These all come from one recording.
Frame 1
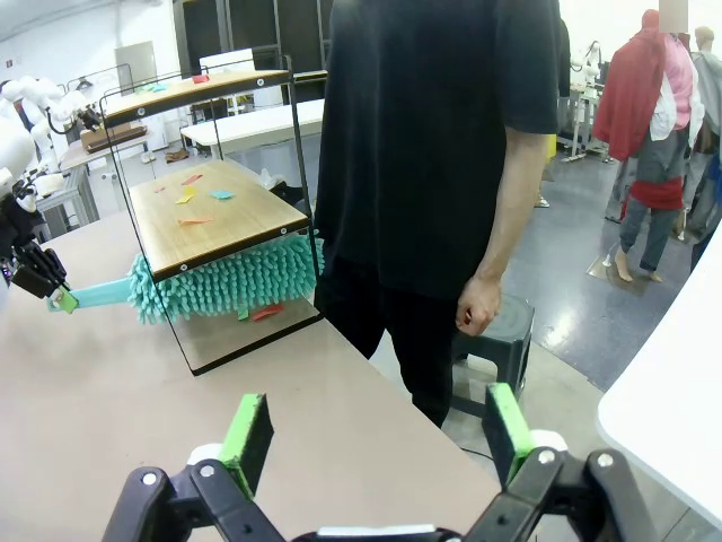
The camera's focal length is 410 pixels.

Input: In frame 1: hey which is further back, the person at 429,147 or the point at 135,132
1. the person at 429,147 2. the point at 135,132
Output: 2. the point at 135,132
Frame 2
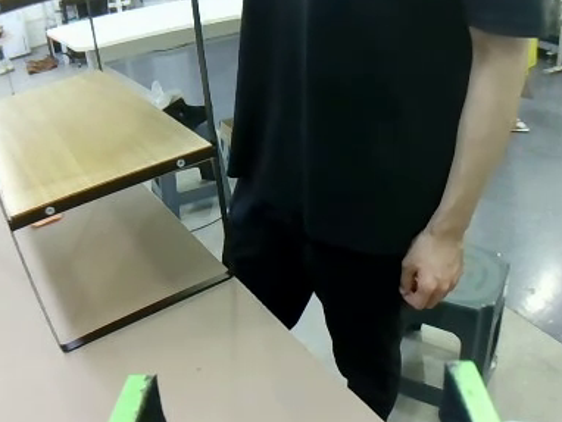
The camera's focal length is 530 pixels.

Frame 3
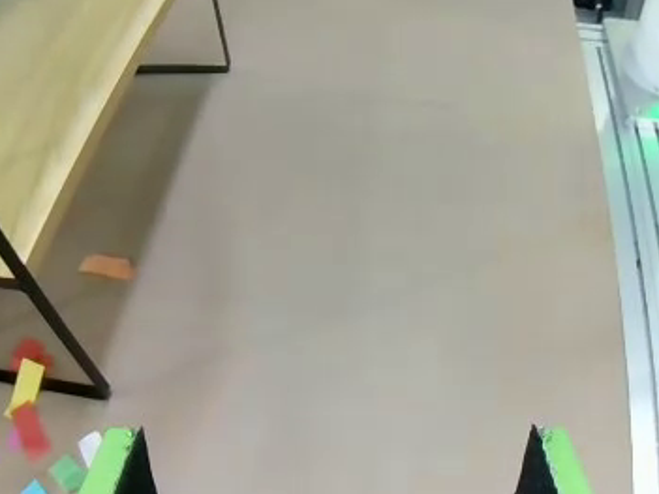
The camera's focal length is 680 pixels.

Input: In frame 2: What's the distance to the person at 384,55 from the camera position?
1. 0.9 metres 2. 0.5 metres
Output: 2. 0.5 metres
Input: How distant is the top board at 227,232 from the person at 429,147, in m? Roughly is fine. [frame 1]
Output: 0.3 metres
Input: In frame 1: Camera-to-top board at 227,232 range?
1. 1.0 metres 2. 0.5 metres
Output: 2. 0.5 metres
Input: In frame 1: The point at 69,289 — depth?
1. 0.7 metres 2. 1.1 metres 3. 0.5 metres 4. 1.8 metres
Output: 3. 0.5 metres
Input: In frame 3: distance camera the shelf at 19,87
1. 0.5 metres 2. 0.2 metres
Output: 1. 0.5 metres
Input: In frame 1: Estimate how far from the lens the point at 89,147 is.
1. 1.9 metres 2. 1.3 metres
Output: 1. 1.9 metres
